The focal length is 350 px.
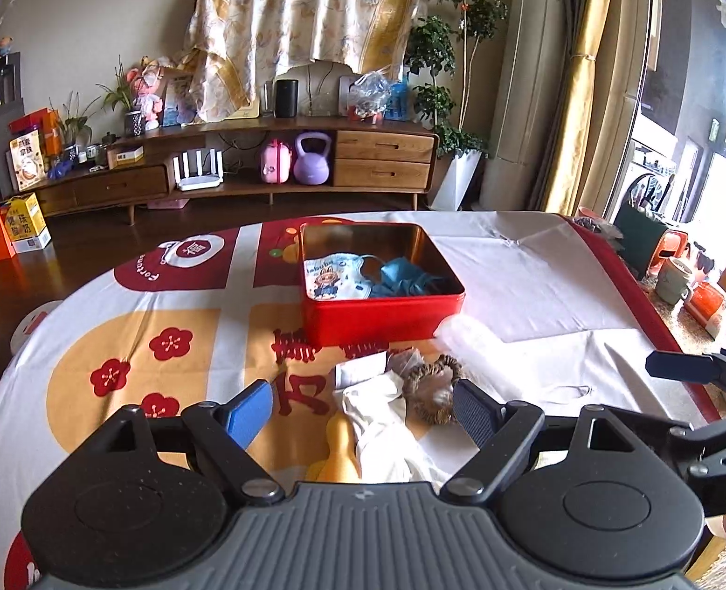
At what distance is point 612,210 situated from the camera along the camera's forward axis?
5.214 ft

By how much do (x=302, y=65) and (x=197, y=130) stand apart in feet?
2.01

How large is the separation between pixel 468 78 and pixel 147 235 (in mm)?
1837

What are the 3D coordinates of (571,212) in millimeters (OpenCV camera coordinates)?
(1140, -457, 1631)

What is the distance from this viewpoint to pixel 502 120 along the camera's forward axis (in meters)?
1.62

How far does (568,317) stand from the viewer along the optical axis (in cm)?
45.9

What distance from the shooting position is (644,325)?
447 mm

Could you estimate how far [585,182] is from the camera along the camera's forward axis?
5.001 feet

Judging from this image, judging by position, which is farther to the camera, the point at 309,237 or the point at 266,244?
the point at 266,244

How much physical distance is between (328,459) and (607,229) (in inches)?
28.17

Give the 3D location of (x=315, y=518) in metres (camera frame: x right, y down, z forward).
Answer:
(-0.008, 0.036, 0.048)

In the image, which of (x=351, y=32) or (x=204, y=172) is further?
(x=204, y=172)

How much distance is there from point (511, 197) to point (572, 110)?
62.9 centimetres

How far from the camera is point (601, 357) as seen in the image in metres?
0.39

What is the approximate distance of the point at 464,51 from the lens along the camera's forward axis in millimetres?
1403

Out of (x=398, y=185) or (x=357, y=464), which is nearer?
(x=357, y=464)

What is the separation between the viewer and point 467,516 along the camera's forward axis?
47mm

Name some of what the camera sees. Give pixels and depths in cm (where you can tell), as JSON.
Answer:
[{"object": "printed face mask", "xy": [336, 282], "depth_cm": 43.2}, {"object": "blue mask", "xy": [404, 282], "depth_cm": 42.4}, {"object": "brown scrunchie", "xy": [432, 387], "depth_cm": 32.1}, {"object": "red tin", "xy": [381, 317], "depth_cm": 36.3}, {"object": "mug", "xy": [674, 282]}, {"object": "clear plastic bag", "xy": [474, 341]}]
